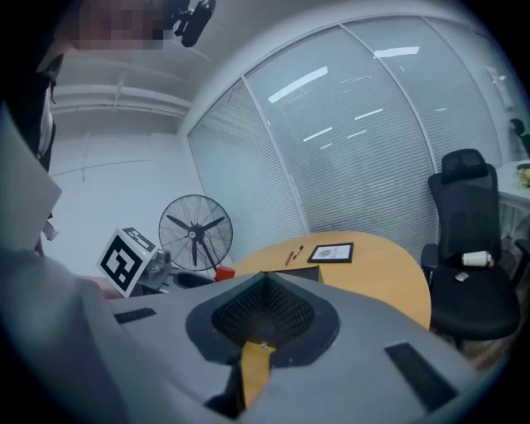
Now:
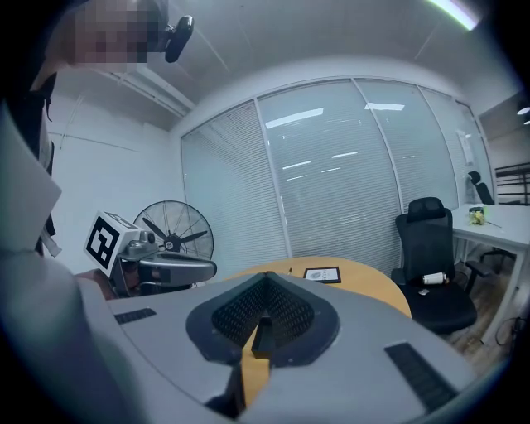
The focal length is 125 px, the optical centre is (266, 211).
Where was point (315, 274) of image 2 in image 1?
[324, 252]
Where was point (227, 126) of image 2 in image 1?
[225, 112]
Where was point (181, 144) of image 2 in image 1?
[189, 141]
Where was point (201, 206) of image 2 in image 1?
[218, 194]
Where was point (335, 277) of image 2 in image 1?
[346, 256]
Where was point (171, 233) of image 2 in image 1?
[193, 223]
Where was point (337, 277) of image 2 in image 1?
[348, 256]
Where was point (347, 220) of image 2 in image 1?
[369, 187]
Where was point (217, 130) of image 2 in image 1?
[218, 117]
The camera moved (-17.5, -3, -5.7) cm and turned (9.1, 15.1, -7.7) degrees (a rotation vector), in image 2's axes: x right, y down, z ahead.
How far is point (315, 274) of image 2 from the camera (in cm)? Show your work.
In image 1: (324, 252)
Lens distortion: too large to triangulate
Depth: about 64.2 cm
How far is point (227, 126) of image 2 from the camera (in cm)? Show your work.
In image 1: (225, 112)
Lens distortion: too large to triangulate
Depth: about 117.0 cm
